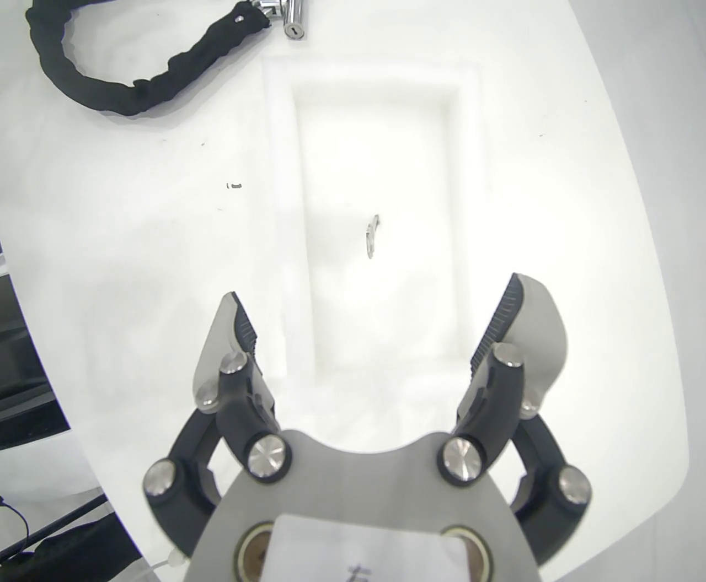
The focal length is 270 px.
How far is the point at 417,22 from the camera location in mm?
226

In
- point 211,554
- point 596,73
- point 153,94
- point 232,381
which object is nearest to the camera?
point 211,554

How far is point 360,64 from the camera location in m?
0.22

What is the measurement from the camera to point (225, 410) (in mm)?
71

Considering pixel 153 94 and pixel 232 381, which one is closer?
pixel 232 381

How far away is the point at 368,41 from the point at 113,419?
1.241ft

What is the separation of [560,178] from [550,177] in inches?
0.43

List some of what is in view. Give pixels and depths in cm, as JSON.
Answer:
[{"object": "shallow white tray", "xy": [277, 166], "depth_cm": 21.3}, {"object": "small silver key", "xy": [372, 238], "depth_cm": 21.6}]

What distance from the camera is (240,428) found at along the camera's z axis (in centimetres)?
6.6

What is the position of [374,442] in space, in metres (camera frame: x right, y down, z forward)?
(0.018, 0.145, 0.229)

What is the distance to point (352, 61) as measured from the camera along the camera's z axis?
0.22m

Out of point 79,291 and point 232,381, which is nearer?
point 232,381

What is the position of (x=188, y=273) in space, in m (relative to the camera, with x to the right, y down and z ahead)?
(-0.133, -0.003, 0.208)

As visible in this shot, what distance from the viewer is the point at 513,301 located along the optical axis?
0.305ft

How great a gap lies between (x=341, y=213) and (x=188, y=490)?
18.7 cm

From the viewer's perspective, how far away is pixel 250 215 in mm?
216

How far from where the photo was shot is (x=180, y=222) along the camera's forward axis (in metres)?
0.21

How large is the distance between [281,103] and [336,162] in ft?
0.23
